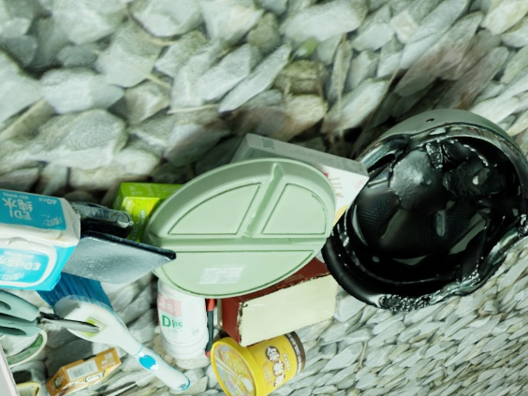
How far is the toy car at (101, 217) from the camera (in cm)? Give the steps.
Edge pixels: (74, 211), (132, 218)
Actual span across the view ≈ 6.1 cm
Span in the image = sqrt((132 - 74)^2 + (218 - 211)^2) = 58 px
Focal length ≈ 860 px
Depth = focal length * actual span / span in the image = 860 * 6.1 / 58 = 90.4 cm
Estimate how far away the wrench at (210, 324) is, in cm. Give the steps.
Edge pixels: (210, 298), (209, 356)
Actual span across the view ≈ 8.2 cm
Span in the image = sqrt((210 - 209)^2 + (356 - 298)^2) = 58 px
Depth = focal length * actual span / span in the image = 860 * 8.2 / 58 = 121.6 cm
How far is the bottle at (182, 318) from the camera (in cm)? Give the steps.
Edge pixels: (160, 278), (202, 365)
Actual span across the view ≈ 12.8 cm
Span in the image = sqrt((202 - 160)^2 + (365 - 278)^2) = 97 px
Depth = focal length * actual span / span in the image = 860 * 12.8 / 97 = 113.5 cm
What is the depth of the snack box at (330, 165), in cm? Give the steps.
Edge pixels: (246, 134), (357, 195)
Actual span across the view ≈ 14.6 cm
Span in the image = sqrt((357 - 246)^2 + (195 - 134)^2) = 127 px
Depth = focal length * actual span / span in the image = 860 * 14.6 / 127 = 98.9 cm
